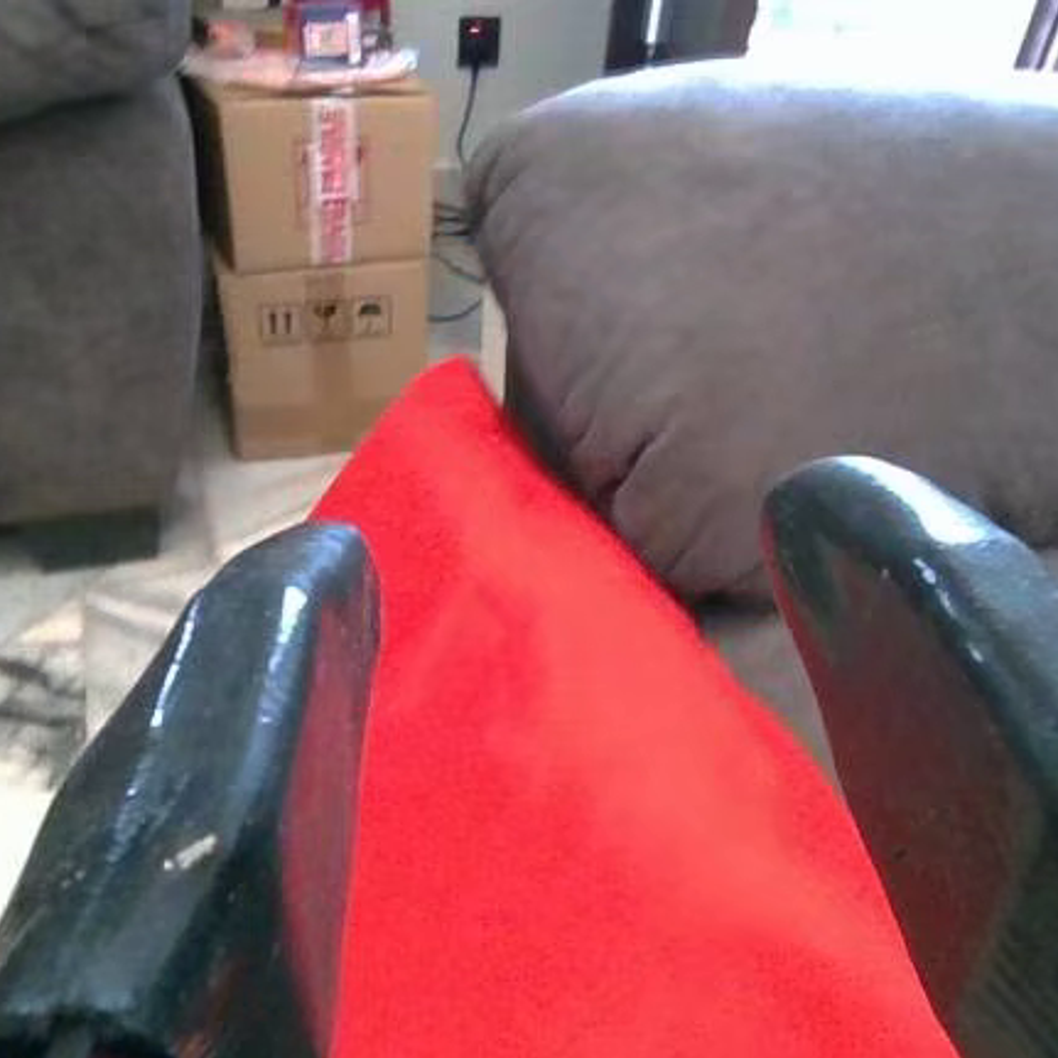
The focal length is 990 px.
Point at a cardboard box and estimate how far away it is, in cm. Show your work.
Location: (322, 177)
Endpoints: (319, 96), (319, 263)
Apparent span = 263 - 96 = 167 px
True span: about 16.6 cm
Distance = focal length * true span / apparent span = 990 * 16.6 / 167 = 98.4 cm
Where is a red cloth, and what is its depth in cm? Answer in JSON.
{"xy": [617, 902], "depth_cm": 24.9}
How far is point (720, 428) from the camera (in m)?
0.349
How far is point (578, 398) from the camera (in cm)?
37.6
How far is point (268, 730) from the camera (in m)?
0.062
